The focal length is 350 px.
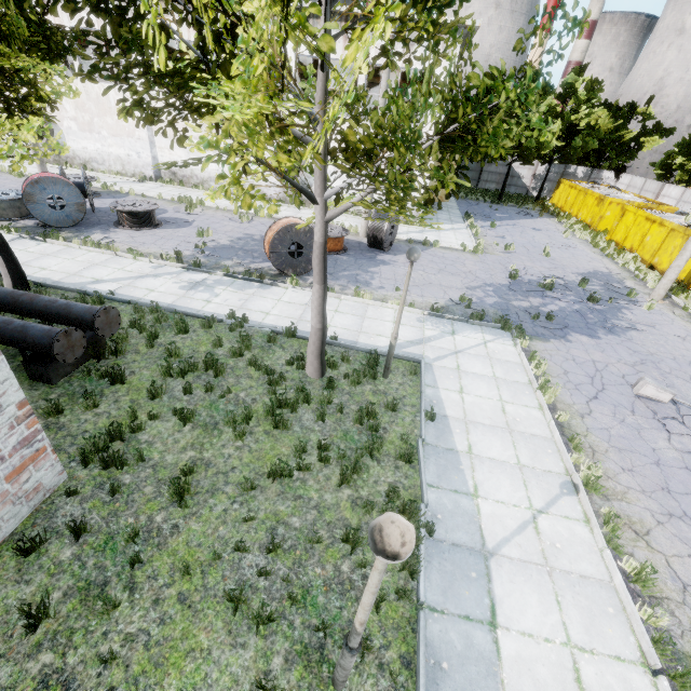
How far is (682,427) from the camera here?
8.73 m

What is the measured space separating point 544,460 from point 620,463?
5.75 ft

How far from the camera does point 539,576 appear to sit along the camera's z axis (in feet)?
17.6

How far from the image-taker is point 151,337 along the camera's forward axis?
9172 mm

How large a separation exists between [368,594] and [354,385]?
5.92 metres

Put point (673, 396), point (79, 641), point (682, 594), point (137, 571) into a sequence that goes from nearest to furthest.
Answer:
point (79, 641), point (137, 571), point (682, 594), point (673, 396)

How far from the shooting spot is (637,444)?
807 cm

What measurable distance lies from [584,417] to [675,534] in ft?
9.56

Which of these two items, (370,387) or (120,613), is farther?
(370,387)

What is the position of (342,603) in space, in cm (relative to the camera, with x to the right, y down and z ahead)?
(-4, 356, 478)

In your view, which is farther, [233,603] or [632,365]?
[632,365]

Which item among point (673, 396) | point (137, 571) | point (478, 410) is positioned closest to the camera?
point (137, 571)

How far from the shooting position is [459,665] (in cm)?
436

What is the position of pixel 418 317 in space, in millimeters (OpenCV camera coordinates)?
(2541, -960, 12047)

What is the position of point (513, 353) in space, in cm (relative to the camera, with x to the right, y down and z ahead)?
(525, 25, 1080)

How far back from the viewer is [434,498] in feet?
20.6

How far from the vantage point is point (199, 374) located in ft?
27.3

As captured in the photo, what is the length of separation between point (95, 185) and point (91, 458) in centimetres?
2260

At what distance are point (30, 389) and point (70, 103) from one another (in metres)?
25.7

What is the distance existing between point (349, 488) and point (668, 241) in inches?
953

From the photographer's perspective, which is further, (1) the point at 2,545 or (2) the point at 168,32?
(1) the point at 2,545

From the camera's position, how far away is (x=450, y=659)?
441 centimetres

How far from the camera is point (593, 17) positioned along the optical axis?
79688mm
